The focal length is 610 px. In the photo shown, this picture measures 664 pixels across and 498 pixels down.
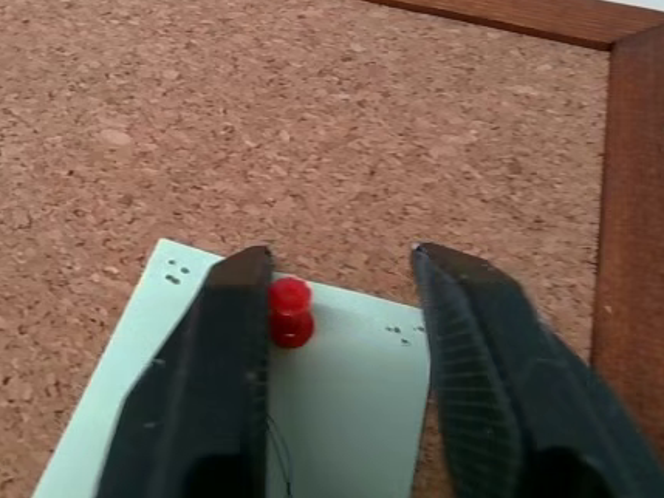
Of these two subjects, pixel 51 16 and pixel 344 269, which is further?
pixel 51 16

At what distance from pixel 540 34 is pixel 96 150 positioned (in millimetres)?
106

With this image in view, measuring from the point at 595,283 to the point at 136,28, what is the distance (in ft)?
0.38

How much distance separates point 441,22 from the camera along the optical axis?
14.9 cm

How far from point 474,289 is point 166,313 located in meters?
0.05

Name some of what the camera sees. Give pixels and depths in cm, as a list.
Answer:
- green note (344,435): 9.2 cm
- red pushpin (287,313): 9.1 cm

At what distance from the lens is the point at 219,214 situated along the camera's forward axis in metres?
0.11

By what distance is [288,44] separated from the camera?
0.461 feet

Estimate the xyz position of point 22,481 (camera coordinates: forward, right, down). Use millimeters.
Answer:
(85, -44, 33)

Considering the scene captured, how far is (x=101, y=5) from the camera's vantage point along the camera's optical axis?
145 millimetres

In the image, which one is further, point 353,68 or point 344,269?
point 353,68

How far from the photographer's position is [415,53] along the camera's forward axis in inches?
5.56

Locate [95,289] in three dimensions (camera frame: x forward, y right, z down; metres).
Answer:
(0.102, -0.041, 0.007)

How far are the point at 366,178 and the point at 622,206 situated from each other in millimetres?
48

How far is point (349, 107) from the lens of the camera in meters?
0.13

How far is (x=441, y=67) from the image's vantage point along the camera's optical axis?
13.9 centimetres

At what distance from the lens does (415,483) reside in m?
0.09

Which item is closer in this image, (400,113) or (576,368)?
(576,368)
